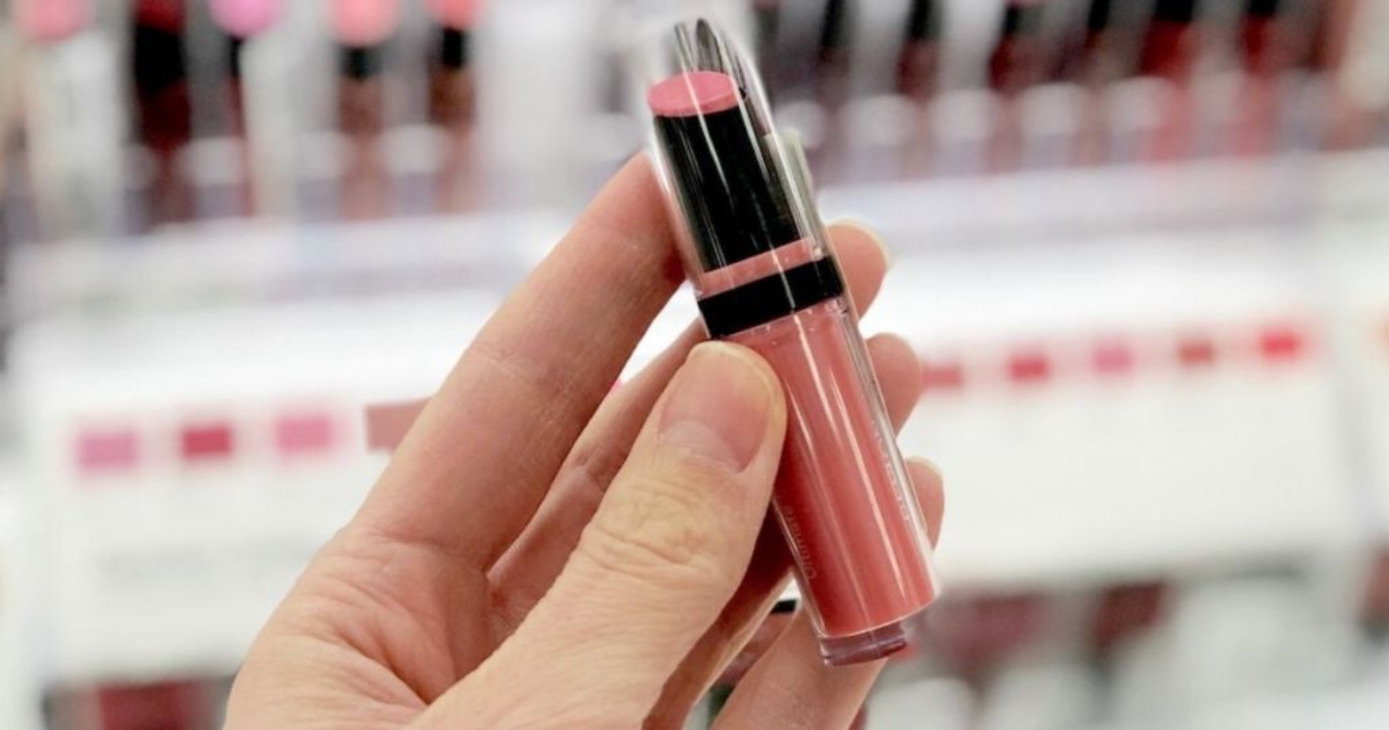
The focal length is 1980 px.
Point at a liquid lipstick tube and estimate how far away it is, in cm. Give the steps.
Location: (800, 342)
Opposite edges: (684, 25), (894, 649)
Size in pixels = √((894 − 684)² + (649 − 25)²) = 658 px
Physical size ≈ 8.9 cm
Distance from the camera = focal length × physical size ÷ size in pixels = 1980 × 8.9 ÷ 658 = 26.8 cm
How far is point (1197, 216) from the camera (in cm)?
35.8
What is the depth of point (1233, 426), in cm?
34.7
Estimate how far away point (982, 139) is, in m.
0.373
